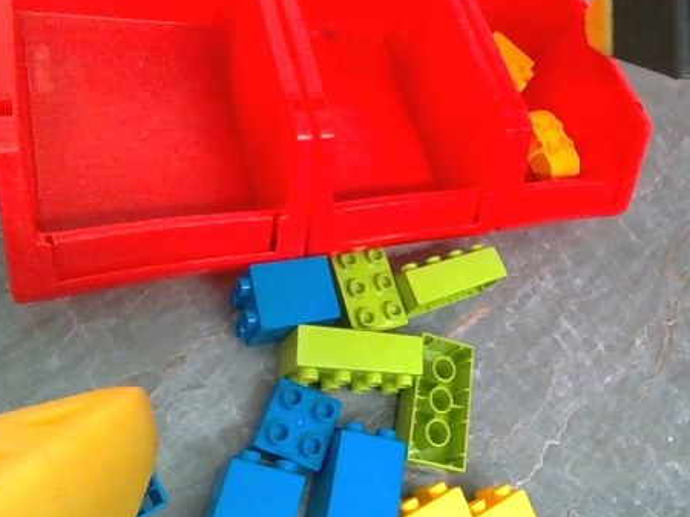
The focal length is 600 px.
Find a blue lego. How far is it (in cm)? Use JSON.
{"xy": [354, 496], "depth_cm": 25.4}
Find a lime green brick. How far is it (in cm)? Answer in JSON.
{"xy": [330, 358], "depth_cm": 27.7}
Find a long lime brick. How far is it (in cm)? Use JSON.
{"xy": [430, 286], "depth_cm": 32.2}
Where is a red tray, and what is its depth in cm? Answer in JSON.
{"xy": [224, 91], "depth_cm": 35.1}
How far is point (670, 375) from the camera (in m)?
0.416
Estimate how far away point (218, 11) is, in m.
0.356
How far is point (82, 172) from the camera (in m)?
0.292
